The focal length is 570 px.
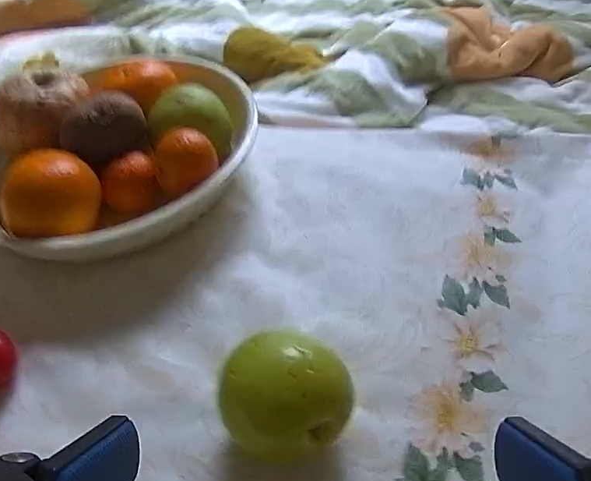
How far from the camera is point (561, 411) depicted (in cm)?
22.7

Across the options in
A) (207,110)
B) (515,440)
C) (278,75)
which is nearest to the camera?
(515,440)

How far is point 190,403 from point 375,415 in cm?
8.1

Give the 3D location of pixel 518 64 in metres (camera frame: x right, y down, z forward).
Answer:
(0.324, -0.262, 0.780)

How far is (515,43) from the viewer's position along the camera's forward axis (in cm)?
79.3

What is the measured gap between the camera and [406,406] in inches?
9.49

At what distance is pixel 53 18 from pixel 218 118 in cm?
76.9

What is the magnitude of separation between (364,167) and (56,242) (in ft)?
0.610

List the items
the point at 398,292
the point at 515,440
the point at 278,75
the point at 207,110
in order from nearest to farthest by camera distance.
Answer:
the point at 515,440 → the point at 398,292 → the point at 207,110 → the point at 278,75

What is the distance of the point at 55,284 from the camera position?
11.78 inches

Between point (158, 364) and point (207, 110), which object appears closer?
point (158, 364)

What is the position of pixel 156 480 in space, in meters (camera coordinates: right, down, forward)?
(-0.058, 0.098, 0.221)

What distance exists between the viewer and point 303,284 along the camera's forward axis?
29.2 centimetres

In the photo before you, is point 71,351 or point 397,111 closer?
point 71,351

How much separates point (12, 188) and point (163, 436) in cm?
15.5

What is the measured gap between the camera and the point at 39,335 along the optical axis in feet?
0.902

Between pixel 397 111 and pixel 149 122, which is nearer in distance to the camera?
pixel 149 122

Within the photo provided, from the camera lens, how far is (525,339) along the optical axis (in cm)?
26.0

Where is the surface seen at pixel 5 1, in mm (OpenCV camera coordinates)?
(-529, -444, 906)

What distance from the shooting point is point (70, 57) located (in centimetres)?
80.0

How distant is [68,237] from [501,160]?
0.877ft

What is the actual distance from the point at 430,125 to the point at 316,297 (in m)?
0.487

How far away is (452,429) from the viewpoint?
23.2cm
